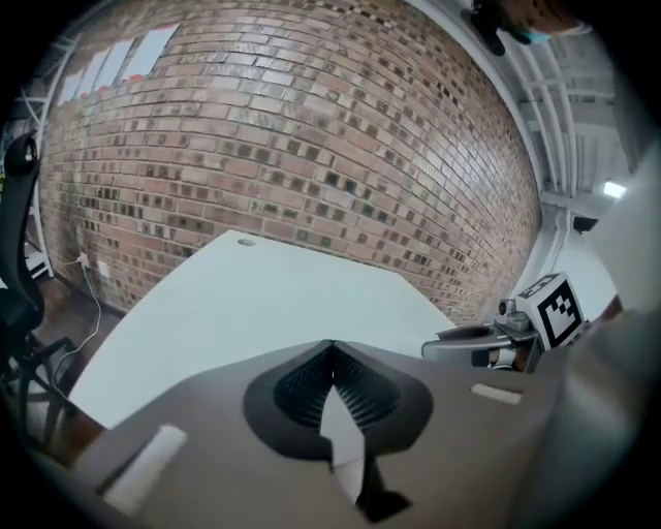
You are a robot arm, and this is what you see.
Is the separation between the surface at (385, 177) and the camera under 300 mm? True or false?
false

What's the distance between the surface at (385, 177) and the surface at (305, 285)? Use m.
I get 0.540 m.

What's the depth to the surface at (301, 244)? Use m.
Roughly 0.612 m.

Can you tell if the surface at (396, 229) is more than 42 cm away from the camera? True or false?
true

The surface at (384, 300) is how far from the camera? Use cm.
The surface at (384, 300) sits about 44.9 cm away.

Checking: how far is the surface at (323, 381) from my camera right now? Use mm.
I'd estimate 86 mm.

